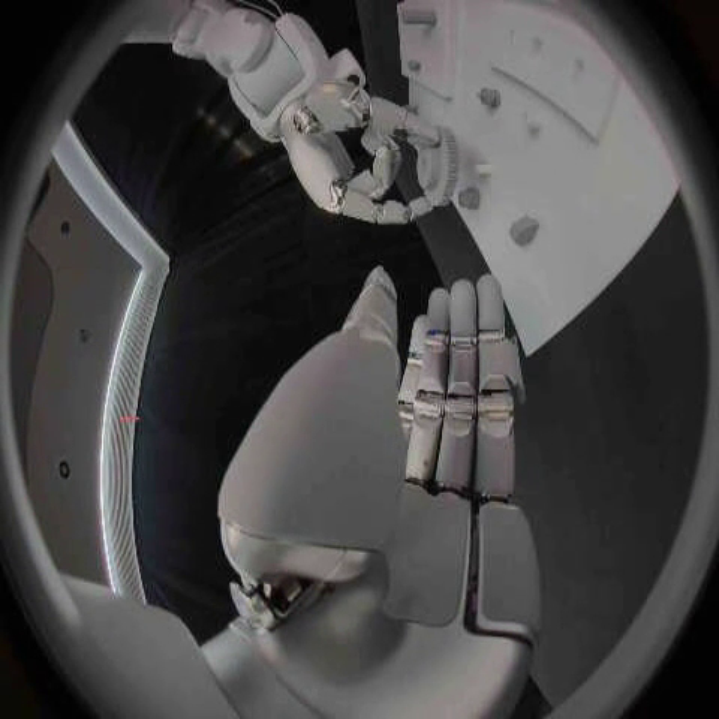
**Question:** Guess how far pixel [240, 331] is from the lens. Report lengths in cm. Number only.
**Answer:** 89.3

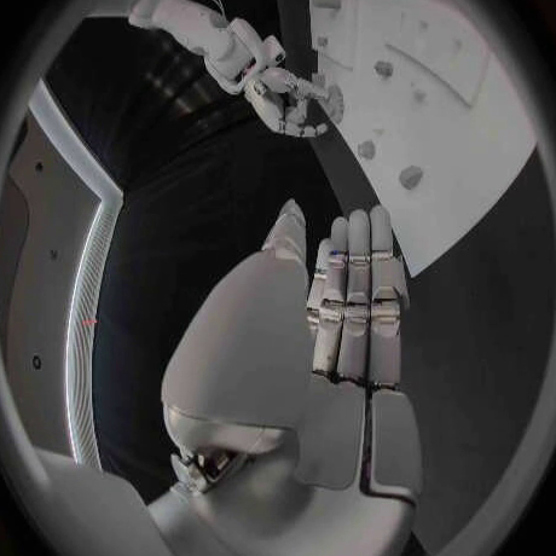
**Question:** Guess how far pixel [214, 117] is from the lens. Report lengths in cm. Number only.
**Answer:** 118.6

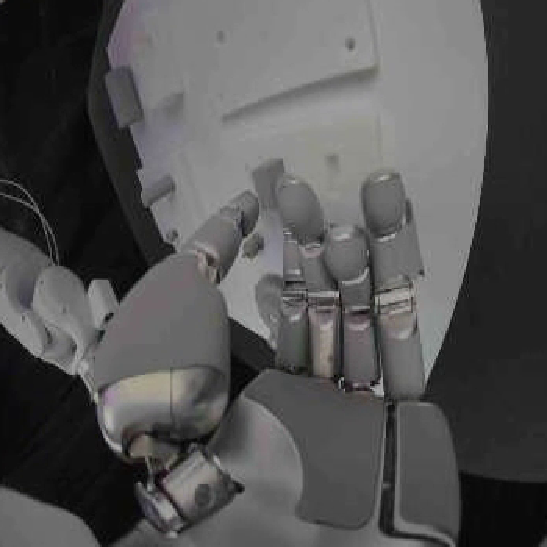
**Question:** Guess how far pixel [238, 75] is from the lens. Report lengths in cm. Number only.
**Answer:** 10.5

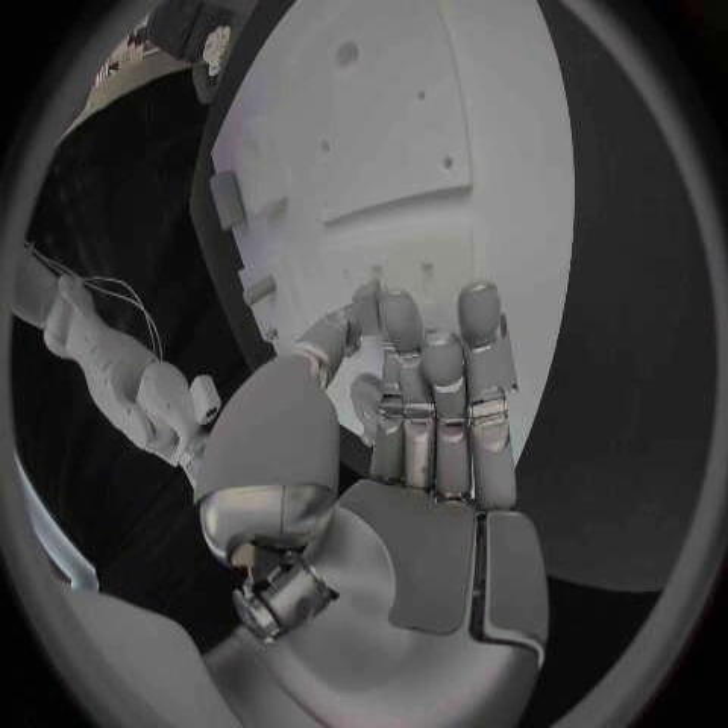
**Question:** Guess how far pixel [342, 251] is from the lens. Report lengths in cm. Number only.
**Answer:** 14.0

